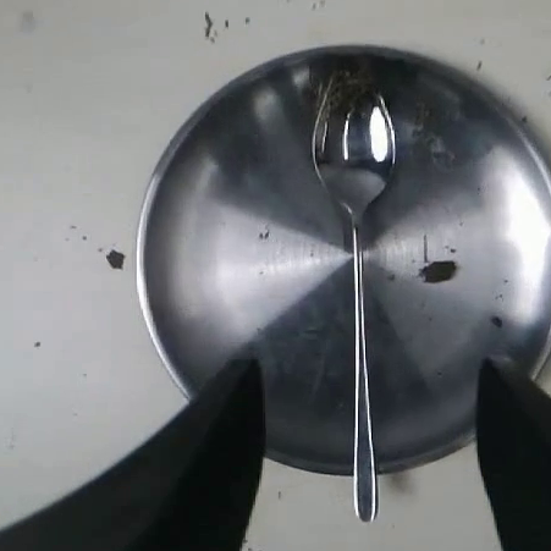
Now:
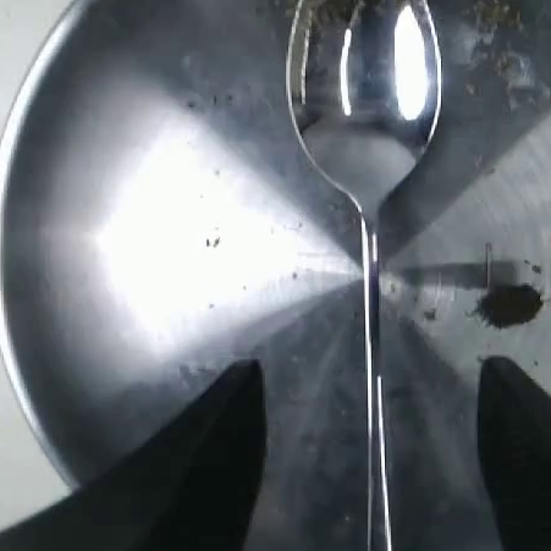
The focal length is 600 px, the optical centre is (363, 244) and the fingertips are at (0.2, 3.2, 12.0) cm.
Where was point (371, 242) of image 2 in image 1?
[358, 233]
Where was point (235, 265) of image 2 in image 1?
[277, 250]
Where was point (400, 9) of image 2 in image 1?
[372, 110]
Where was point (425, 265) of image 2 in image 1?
[388, 249]
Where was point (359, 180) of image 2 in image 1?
[351, 195]
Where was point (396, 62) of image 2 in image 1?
[371, 134]
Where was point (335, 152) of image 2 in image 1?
[338, 179]
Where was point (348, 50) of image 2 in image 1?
[347, 130]
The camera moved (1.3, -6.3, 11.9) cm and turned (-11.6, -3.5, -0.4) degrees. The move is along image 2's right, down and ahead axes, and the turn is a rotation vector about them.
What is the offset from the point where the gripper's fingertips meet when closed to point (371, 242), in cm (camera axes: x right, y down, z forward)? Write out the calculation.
In image 1: (358, 233)
Lens distortion: small
Without the rotation = (358, 233) rotated by (11.6, 3.5, 0.4) degrees = (396, 109)
Disparity in y = 109 - 242 = -133 px
Pixels from centre = 109 - 244 = -135 px
Depth = (focal length * move down - pixels from centre * move ahead) / disparity = (600 * (-6.3) - (-135) * 11.9) / (-133) = (-3780 - (-1606.5)) / (-133) = -2173.5 / (-133) = 16.3 cm
Right of the camera = (x - centre x) * depth / focal length = (371 - 363) * 16.3 / 600 = 0.2 cm
Down from the camera = (y - centre y) * depth / focal length = (242 - 244) * 16.3 / 600 = -0.1 cm
Offset = (right, down, depth) - fingertips = (0.2, -0.1, 16.3) - (0.2, 3.2, 12.0) = (0.0, -3.3, 4.3) cm
Would the fingertips close on that exact spot? no
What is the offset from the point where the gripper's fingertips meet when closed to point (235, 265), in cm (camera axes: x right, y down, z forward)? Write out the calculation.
In image 1: (277, 250)
Lens distortion: small
Without the rotation = (277, 250) rotated by (11.6, 3.5, 0.4) degrees = (313, 127)
Disparity in y = 127 - 265 = -138 px
Pixels from centre = 127 - 244 = -117 px
Depth = (focal length * move down - pixels from centre * move ahead) / disparity = (600 * (-6.3) - (-117) * 11.9) / (-138) = (-3780 - (-1392.3)) / (-138) = -2387.7 / (-138) = 17.3 cm
Right of the camera = (x - centre x) * depth / focal length = (235 - 363) * 17.3 / 600 = -3.7 cm
Down from the camera = (y - centre y) * depth / focal length = (265 - 244) * 17.3 / 600 = 0.6 cm
Offset = (right, down, depth) - fingertips = (-3.7, 0.6, 17.3) - (0.2, 3.2, 12.0) = (-3.9, -2.6, 5.3) cm
Would the fingertips close on that exact spot? no
